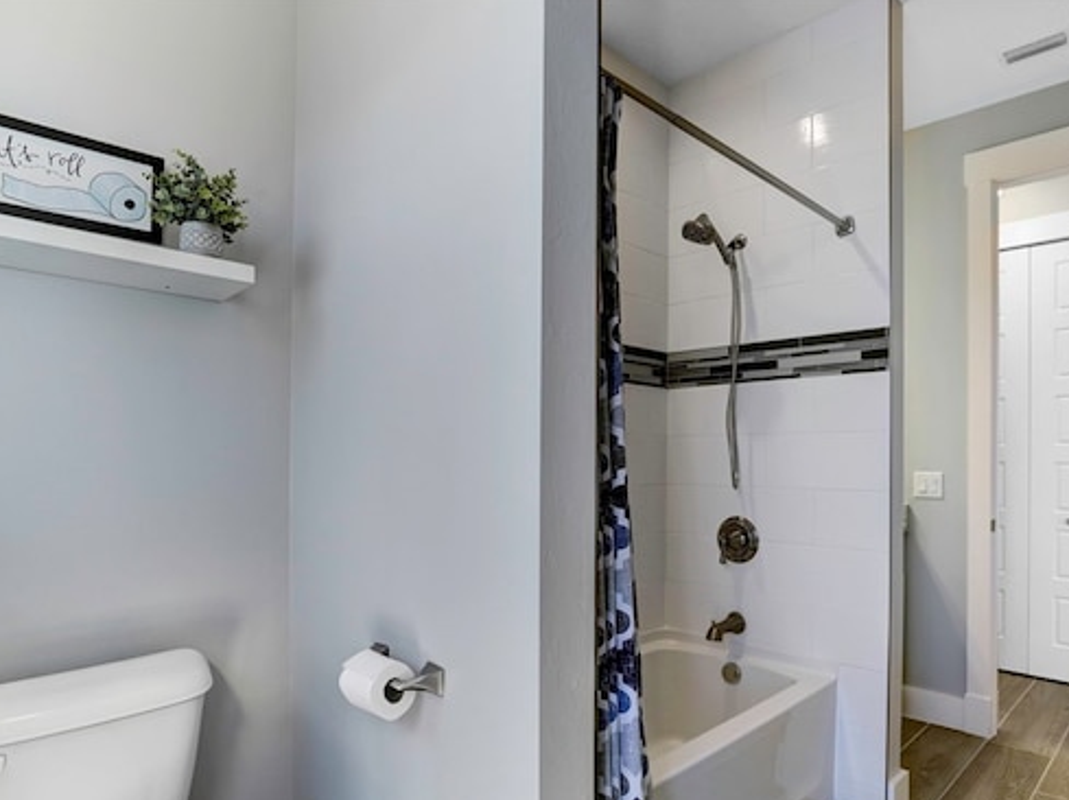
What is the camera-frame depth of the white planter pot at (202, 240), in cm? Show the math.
Opposite edges: (178, 243), (226, 243)
True size across the view ≈ 9.8 cm
Apparent size = 226 − 178 = 48 px
Focal length ≈ 660 px
Distance = focal length × true size ÷ apparent size = 660 × 9.8 ÷ 48 = 134.8 cm
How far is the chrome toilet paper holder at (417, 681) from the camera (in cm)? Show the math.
Opposite edges: (372, 644), (444, 695)
True size across the view ≈ 15.6 cm
Apparent size = √((444 − 372)² + (695 − 644)²) = 88 px
Distance = focal length × true size ÷ apparent size = 660 × 15.6 ÷ 88 = 117.0 cm
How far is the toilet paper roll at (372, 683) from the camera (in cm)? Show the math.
Opposite edges: (341, 666), (415, 702)
True size across the view ≈ 14.5 cm
Apparent size = √((415 − 341)² + (702 − 666)²) = 82 px
Distance = focal length × true size ÷ apparent size = 660 × 14.5 ÷ 82 = 116.7 cm
